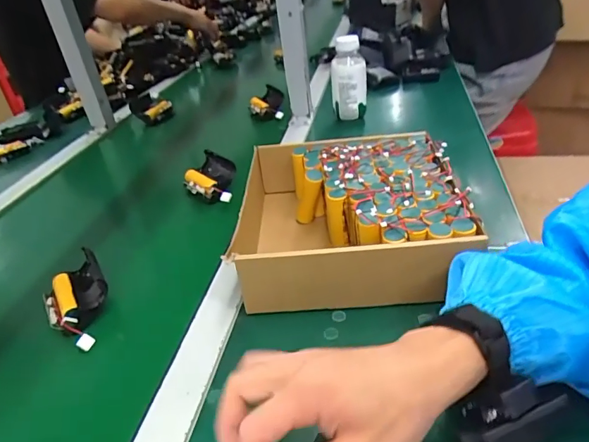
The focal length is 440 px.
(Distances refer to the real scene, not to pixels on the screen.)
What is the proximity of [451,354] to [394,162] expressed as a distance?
11.60 inches

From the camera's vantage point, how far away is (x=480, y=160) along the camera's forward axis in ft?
2.027

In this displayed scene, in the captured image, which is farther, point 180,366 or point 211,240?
point 211,240

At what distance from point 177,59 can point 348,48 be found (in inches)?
29.35

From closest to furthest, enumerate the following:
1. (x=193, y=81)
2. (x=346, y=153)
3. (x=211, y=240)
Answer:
(x=346, y=153) < (x=211, y=240) < (x=193, y=81)

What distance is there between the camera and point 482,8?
112.2 cm

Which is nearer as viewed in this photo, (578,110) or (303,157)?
(303,157)

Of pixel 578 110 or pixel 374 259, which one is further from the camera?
pixel 578 110

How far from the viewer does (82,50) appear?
90.9 centimetres

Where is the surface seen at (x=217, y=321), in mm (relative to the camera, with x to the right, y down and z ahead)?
(-75, 98, 433)

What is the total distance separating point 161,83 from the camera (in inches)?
51.73

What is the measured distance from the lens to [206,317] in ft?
1.436

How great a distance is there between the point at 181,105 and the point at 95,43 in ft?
2.894

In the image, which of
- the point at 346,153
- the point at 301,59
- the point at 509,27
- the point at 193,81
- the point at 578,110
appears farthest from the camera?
the point at 578,110

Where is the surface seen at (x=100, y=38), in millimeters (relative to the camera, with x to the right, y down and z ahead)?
(-853, -803, 1954)

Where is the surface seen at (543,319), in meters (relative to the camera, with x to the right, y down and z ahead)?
(0.158, 0.062, 0.281)

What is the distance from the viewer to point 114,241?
0.644m

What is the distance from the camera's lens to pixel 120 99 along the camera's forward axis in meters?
1.108

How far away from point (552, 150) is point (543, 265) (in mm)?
1562

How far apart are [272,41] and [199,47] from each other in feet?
0.911

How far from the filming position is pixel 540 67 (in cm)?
118.5

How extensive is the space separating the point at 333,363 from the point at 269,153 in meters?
0.388

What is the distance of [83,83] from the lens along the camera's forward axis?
940 millimetres
